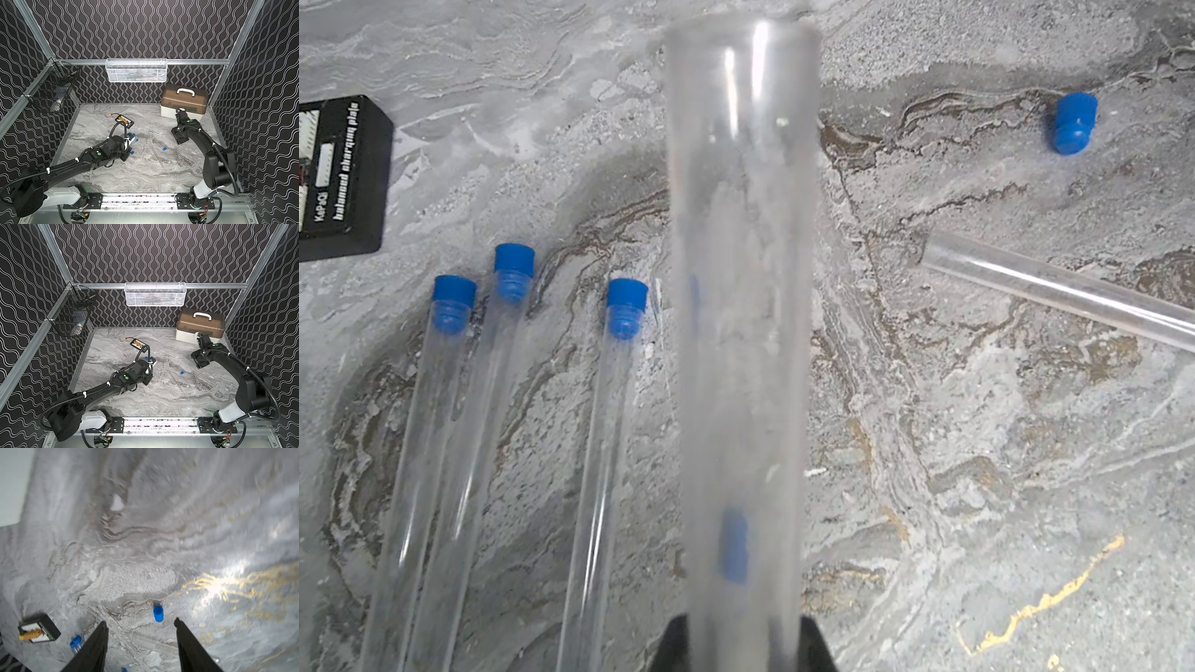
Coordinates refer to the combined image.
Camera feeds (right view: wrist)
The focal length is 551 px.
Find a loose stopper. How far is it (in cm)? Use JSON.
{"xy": [1074, 121], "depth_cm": 23.9}
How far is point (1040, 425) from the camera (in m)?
0.208
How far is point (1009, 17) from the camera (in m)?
0.267
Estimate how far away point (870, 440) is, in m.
0.210
